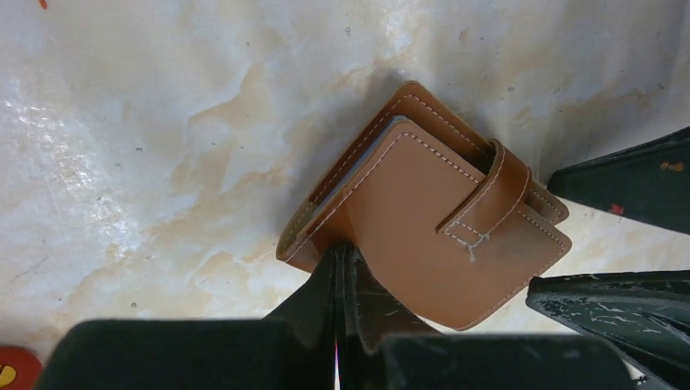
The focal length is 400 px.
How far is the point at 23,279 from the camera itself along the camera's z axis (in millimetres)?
136

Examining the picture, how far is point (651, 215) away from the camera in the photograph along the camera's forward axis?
167 millimetres

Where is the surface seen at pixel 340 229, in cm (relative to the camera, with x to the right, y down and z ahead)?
(-0.2, 1.2, 14.0)

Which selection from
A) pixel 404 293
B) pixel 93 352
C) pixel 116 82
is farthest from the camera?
pixel 404 293

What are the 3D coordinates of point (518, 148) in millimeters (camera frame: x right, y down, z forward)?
(74, -20, 170)

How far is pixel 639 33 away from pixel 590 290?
0.360ft

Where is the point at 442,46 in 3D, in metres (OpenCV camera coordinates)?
(0.034, -0.052, 0.140)

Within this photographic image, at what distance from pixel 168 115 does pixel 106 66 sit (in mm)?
21

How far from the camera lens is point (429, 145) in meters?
0.127

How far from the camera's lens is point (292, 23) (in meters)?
0.123

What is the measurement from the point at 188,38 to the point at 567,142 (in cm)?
15.9

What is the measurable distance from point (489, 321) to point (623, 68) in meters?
0.141

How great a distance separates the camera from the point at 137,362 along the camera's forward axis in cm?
3.2

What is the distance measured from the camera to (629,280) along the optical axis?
0.395ft

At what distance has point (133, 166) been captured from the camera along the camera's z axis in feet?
0.423

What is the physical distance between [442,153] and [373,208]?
0.096ft

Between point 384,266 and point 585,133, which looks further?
point 585,133

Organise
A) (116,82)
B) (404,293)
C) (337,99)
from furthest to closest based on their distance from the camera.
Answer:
(404,293)
(337,99)
(116,82)

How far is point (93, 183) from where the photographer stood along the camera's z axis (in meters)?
0.128

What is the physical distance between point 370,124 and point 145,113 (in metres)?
0.073

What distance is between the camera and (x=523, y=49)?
0.489 ft

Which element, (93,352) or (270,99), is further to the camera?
(270,99)
